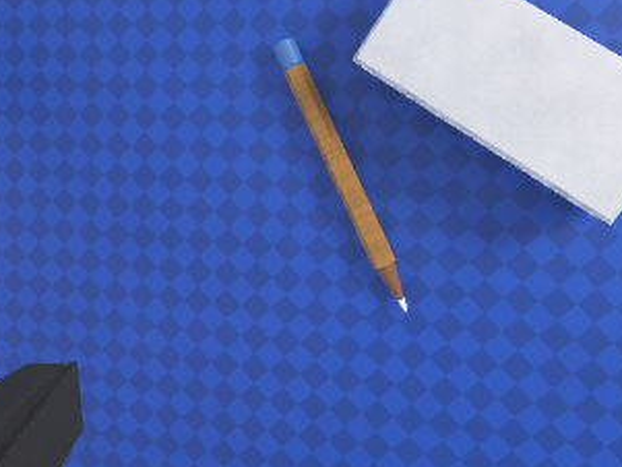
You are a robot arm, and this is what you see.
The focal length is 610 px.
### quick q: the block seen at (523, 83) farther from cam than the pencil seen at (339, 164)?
no

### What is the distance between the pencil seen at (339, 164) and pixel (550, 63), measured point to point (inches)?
Around 3.7 in.

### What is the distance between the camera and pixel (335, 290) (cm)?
It's 28.2 cm away.

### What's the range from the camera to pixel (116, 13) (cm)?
Around 28.5 cm.

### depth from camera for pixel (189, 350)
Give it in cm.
About 30.3 cm.

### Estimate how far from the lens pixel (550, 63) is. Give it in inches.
That's 8.5 in.

